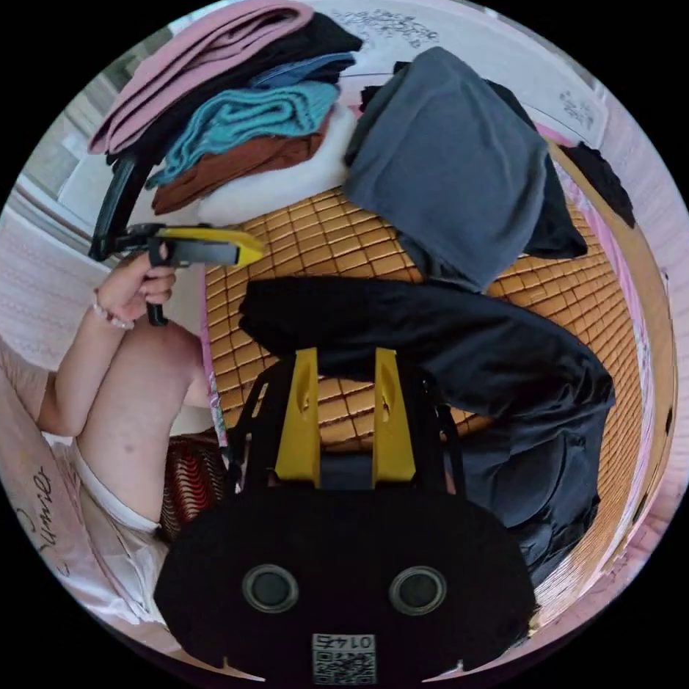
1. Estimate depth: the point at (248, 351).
23.3 cm.
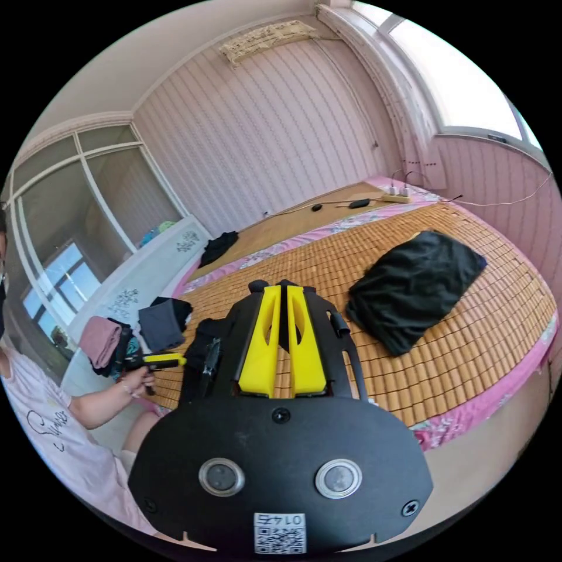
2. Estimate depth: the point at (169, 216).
172.1 cm.
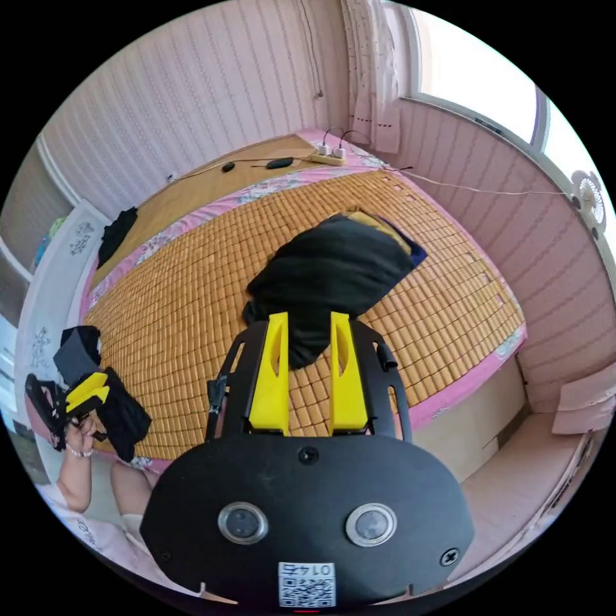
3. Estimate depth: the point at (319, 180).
62.3 cm.
